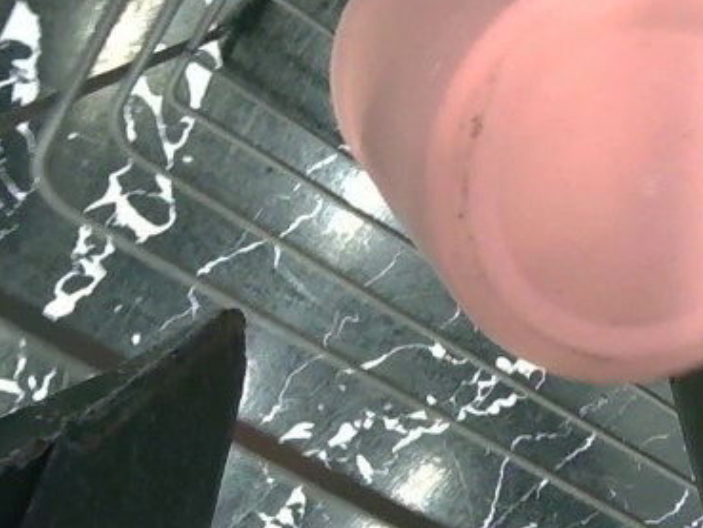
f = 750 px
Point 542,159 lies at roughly 9cm from the camera.
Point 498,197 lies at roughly 9cm from the camera.
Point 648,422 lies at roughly 31cm from the camera.
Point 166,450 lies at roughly 12cm from the camera.
